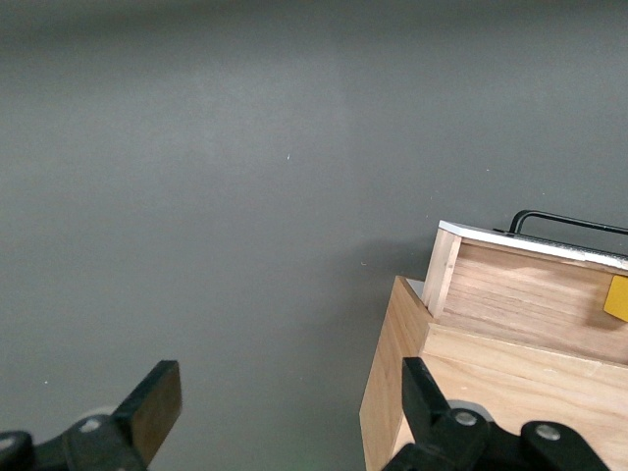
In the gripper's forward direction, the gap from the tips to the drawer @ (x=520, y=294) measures 315mm.
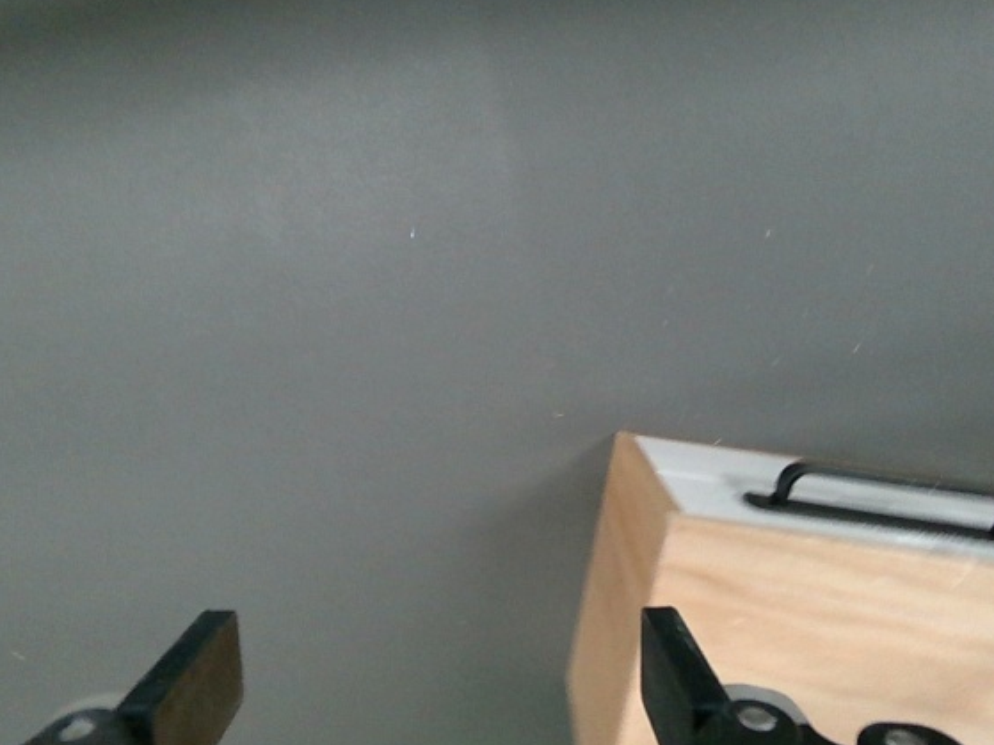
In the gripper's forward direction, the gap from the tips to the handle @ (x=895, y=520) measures 307mm.
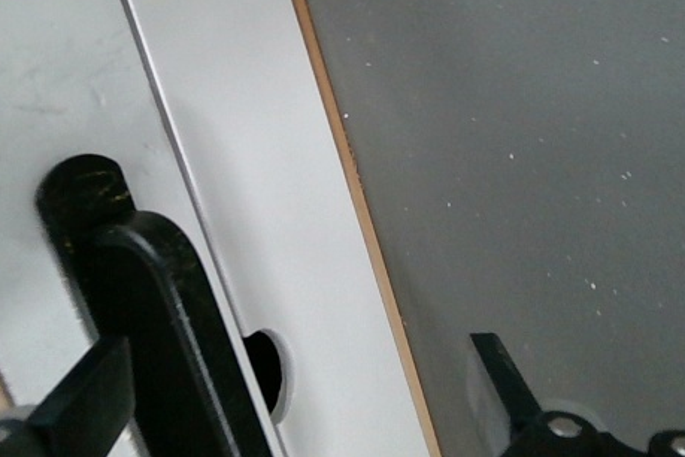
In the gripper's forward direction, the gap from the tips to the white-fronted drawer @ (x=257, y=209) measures 72mm.
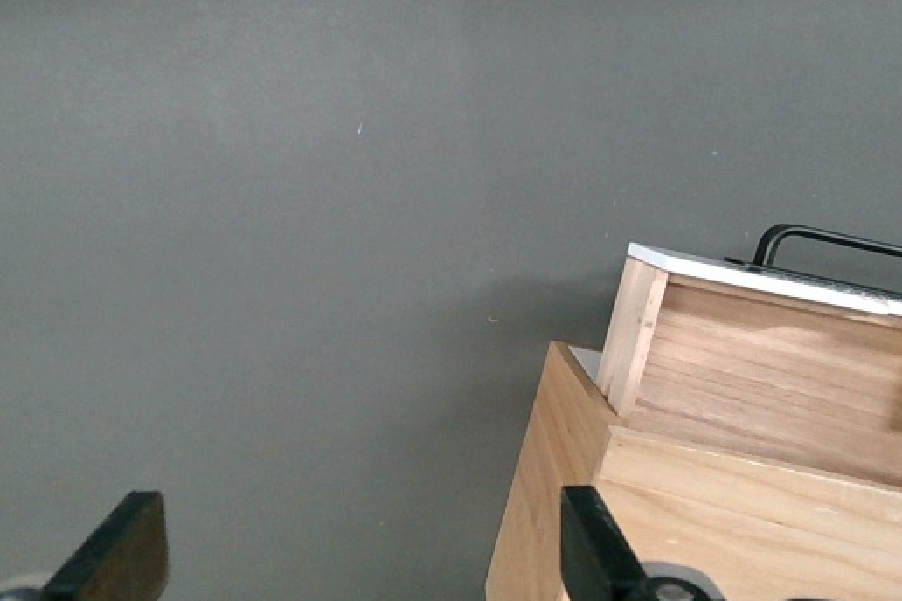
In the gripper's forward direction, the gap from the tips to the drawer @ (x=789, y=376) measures 315mm.
